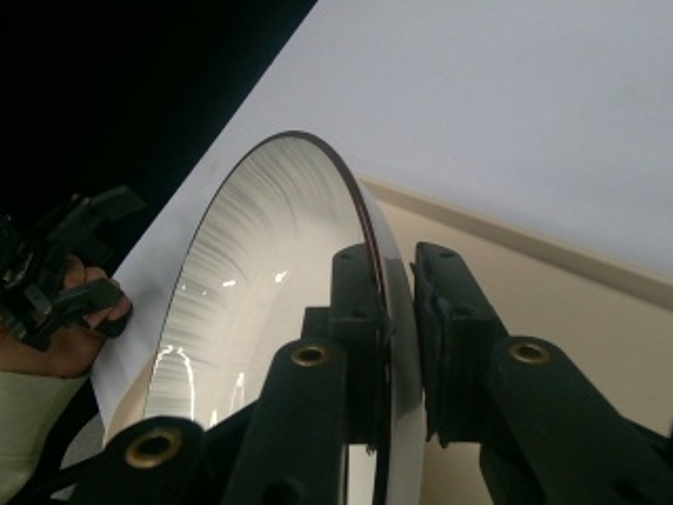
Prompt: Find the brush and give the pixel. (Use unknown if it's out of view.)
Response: unknown

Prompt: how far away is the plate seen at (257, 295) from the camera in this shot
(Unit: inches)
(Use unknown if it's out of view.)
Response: 8.3 inches.

